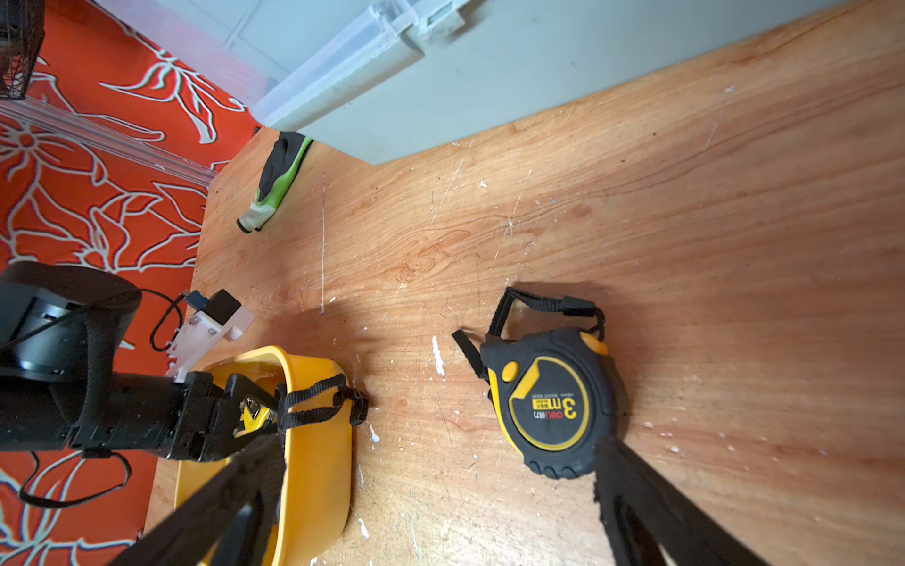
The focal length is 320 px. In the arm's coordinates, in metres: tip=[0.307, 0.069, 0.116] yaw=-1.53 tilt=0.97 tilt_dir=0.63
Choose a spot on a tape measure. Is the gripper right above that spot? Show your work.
Tape measure: at (557, 395)
Spot straight below the gripper: (539, 430)
Error right in the picture ≈ 0.010 m
Error up in the picture ≈ 0.015 m
Picture right, in the arm's axes = (cos(yaw), sin(yaw)) = (cos(-1.53), sin(-1.53)) = (0.041, -0.999)
Picture up, in the arm's axes = (-sin(yaw), cos(yaw)) = (0.999, 0.041)
Move = error right × picture right + error up × picture up = 0.010 × (0.041, -0.999) + 0.015 × (0.999, 0.041) = (0.015, -0.009) m
Goal = tip + move = (0.307, 0.069) + (0.015, -0.009) = (0.322, 0.060) m
Distance to move = √(0.015² + (-0.009)²) = 0.017 m
Lined up (within 0.02 m)? 0.017 < 0.02, so yes
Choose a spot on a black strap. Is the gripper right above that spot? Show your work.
Black strap: at (290, 419)
Spot straight below the gripper: (539, 430)
Error right in the picture ≈ -0.169 m
Error up in the picture ≈ -0.006 m, ignoring height (the point only appears above the landing spot because of the viewpoint)
Picture right, in the arm's axes = (cos(yaw), sin(yaw)) = (cos(-1.53), sin(-1.53)) = (0.041, -0.999)
Picture up, in the arm's axes = (-sin(yaw), cos(yaw)) = (0.999, 0.041)
Move = error right × picture right + error up × picture up = -0.169 × (0.041, -0.999) + (-0.006) × (0.999, 0.041) = (-0.013, 0.169) m
Goal = tip + move = (0.307, 0.069) + (-0.013, 0.169) = (0.294, 0.238) m
Distance to move = √((-0.013)² + 0.169²) = 0.169 m
Lined up (within 0.02 m)? 0.169 ≥ 0.02, so no
